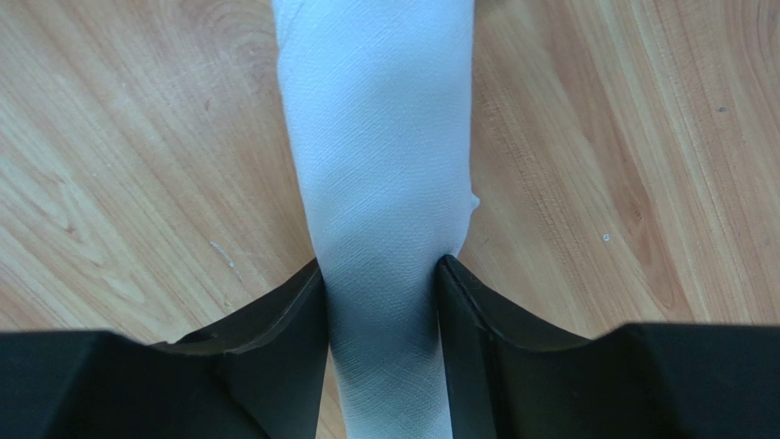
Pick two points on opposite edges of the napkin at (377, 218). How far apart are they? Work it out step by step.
Real span ≈ 5.6 cm
Endpoints: (307, 220), (470, 216)
Span in pixels = √((470 - 307)² + (220 - 216)²) = 163 px
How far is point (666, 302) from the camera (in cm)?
17.7
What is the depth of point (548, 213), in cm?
15.8
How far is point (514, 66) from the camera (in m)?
0.139
